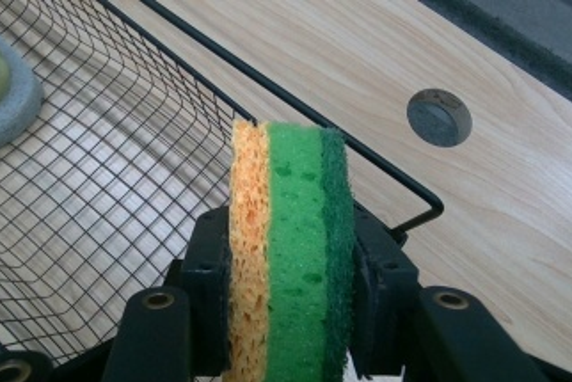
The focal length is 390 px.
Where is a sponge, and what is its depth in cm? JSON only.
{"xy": [290, 208], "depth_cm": 8.2}
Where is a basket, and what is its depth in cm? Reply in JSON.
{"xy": [38, 228], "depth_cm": 23.7}
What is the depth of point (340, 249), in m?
0.08
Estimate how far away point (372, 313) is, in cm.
7.5
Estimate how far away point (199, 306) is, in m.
0.07
